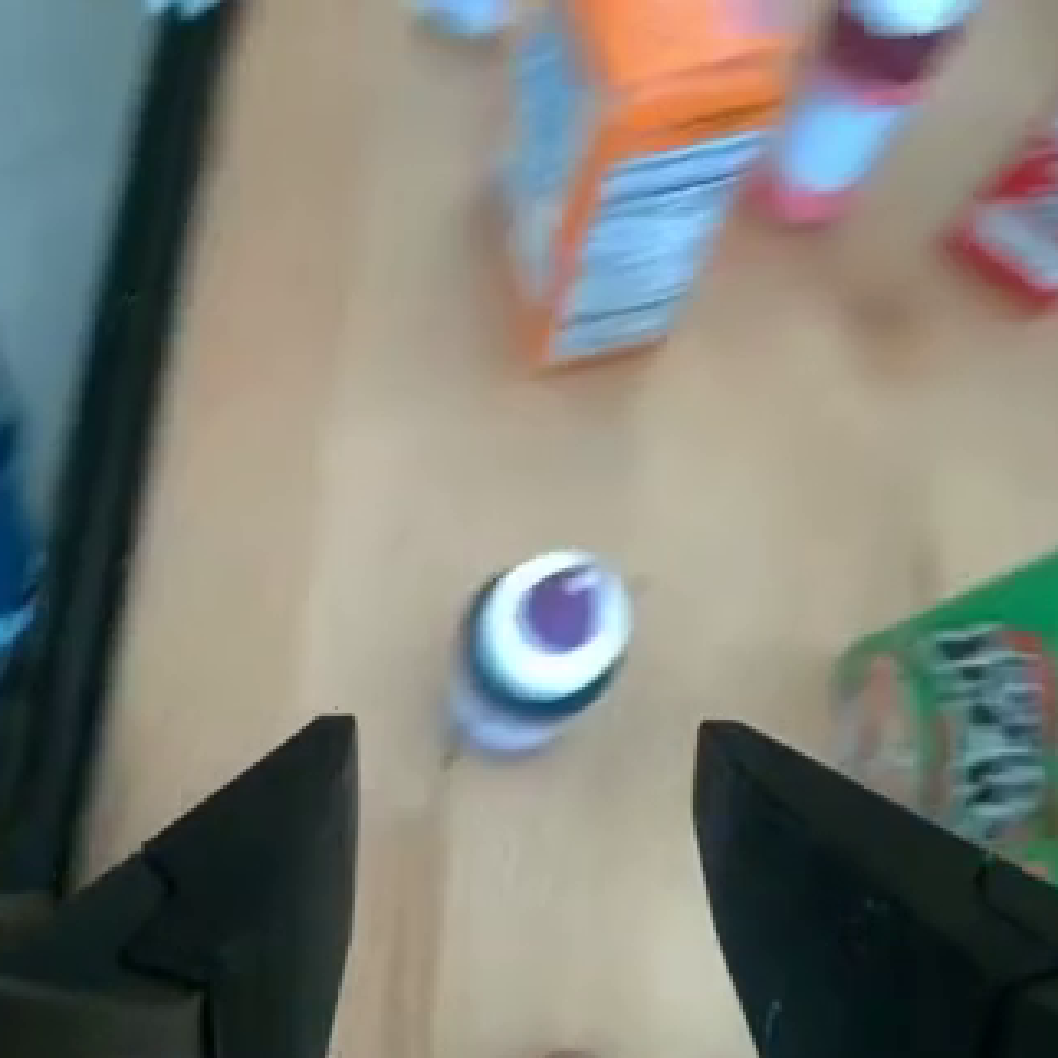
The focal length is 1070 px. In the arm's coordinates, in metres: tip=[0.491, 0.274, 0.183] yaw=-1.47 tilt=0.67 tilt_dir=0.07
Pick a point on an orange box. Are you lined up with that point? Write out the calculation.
Orange box: pixel (652, 77)
Spot straight below the gripper: (464, 868)
Error right in the picture ≈ 0.035 m
Error up in the picture ≈ 0.149 m
Picture right, in the arm's axes = (cos(yaw), sin(yaw)) = (cos(-1.47), sin(-1.47)) = (0.101, -0.995)
Picture up, in the arm's axes = (-sin(yaw), cos(yaw)) = (0.995, 0.101)
Move = error right * picture right + error up * picture up = 0.035 * (0.101, -0.995) + 0.149 * (0.995, 0.101) = (0.152, -0.020) m
New position = tip + move = (0.491, 0.274) + (0.152, -0.020) = (0.643, 0.254) m
Length of the move = sqrt(0.152^2 + (-0.020)^2) = 0.153 m
Lined up (within 0.02 m)? 0.153 >= 0.02, so no
